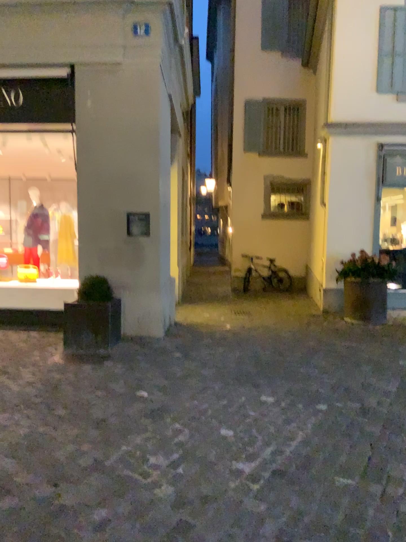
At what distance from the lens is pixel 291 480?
226cm

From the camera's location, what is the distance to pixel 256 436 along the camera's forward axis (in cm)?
277

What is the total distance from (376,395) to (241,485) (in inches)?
72.1

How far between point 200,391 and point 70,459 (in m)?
1.34

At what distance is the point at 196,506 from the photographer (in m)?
2.04

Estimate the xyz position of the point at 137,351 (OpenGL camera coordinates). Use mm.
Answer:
(-685, -914, -4770)

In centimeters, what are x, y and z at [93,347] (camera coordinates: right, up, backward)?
(-116, -87, -477)

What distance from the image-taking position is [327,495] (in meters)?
2.15

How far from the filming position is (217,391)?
3.60 meters

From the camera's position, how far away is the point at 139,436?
8.98 feet

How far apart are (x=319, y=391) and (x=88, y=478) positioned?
2.08 metres

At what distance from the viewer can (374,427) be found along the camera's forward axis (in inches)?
117

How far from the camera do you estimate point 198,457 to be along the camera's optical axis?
2475 mm

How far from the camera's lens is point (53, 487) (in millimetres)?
2197

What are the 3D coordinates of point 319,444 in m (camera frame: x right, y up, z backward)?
(0.70, -1.07, -2.68)

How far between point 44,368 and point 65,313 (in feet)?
3.25
